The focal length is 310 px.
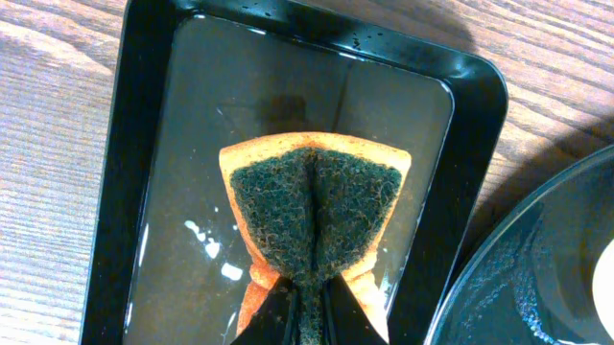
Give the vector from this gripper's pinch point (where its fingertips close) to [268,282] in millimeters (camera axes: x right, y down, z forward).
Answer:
(-11, -3, -8)

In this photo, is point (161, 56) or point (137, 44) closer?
point (137, 44)

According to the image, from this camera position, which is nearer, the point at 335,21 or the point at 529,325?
the point at 335,21

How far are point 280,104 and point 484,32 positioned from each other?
0.440 ft

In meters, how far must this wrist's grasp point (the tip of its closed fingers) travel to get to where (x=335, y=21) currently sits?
0.121

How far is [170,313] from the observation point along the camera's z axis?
0.203 metres

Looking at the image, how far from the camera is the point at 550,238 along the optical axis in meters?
0.219

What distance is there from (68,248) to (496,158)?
0.280 metres

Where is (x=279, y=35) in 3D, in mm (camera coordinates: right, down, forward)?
(-17, -78, 176)

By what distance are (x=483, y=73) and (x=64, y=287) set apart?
0.903 feet

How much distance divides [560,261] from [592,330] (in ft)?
0.228

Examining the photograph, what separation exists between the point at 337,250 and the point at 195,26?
15.1cm

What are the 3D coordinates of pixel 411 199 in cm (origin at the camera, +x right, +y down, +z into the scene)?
(6.6, 1.7, 20.4)

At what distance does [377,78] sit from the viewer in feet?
0.611

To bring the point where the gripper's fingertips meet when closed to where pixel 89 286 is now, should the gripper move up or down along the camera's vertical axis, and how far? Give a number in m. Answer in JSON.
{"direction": "down", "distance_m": 0.022}

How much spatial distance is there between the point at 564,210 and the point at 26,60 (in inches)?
13.65

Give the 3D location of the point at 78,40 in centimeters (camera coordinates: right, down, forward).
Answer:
(-12.7, -7.3, 16.9)

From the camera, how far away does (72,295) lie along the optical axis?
0.643ft

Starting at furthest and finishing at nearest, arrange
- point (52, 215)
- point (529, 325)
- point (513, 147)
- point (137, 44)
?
point (529, 325) → point (513, 147) → point (52, 215) → point (137, 44)

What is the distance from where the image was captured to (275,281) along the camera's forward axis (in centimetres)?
8.3

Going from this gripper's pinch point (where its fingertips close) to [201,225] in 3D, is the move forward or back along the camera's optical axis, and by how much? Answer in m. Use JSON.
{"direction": "forward", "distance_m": 0.098}

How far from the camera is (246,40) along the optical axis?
6.89 inches

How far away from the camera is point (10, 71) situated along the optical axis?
0.169 m

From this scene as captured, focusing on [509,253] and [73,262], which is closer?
[73,262]

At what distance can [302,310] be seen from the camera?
0.264 feet

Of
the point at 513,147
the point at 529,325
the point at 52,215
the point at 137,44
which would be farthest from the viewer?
the point at 529,325

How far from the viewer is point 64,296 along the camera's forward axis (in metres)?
0.196
